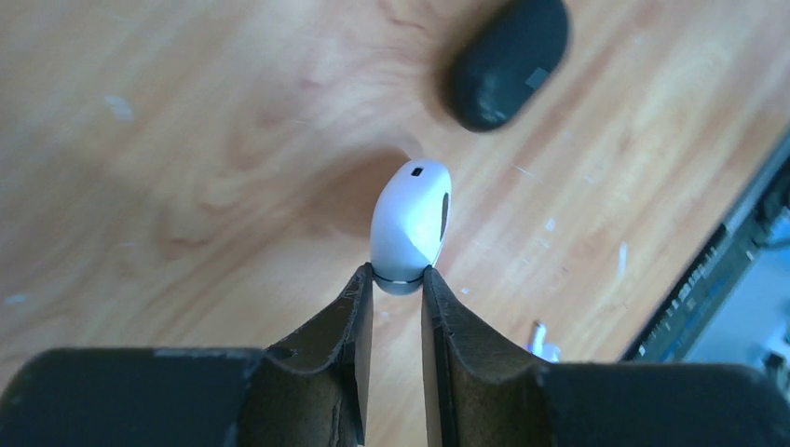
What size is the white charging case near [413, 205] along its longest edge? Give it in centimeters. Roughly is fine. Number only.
5
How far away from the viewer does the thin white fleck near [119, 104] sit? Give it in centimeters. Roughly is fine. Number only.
12
